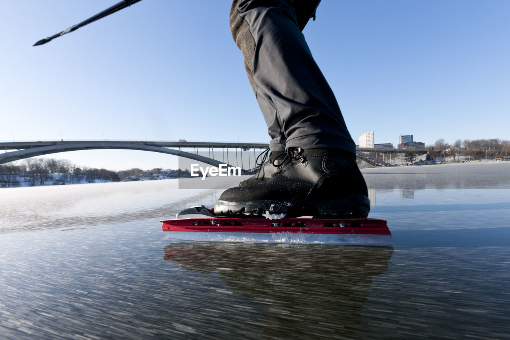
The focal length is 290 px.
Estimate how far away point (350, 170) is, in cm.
58.2
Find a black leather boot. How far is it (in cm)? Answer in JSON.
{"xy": [303, 189], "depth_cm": 58.4}
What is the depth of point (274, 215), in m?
0.585
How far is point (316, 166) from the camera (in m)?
0.580
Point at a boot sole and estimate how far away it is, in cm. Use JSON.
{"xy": [297, 207], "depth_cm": 57.5}
